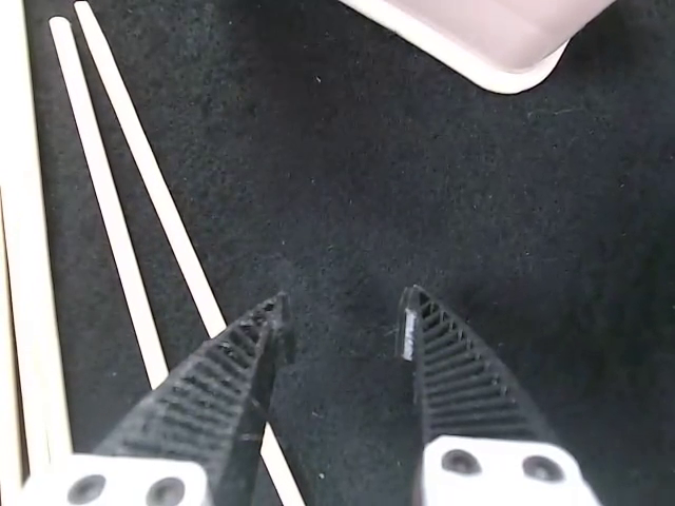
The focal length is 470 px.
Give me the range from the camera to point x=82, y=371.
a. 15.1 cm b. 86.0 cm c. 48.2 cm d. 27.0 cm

a. 15.1 cm

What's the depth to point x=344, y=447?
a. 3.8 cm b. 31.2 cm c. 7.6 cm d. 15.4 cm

d. 15.4 cm

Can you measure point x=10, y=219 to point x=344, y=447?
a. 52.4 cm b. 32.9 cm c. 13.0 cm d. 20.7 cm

c. 13.0 cm

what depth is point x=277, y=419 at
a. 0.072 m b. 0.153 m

b. 0.153 m

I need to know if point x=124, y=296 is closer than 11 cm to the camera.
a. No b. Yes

a. No

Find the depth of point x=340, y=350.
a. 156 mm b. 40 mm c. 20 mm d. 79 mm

a. 156 mm

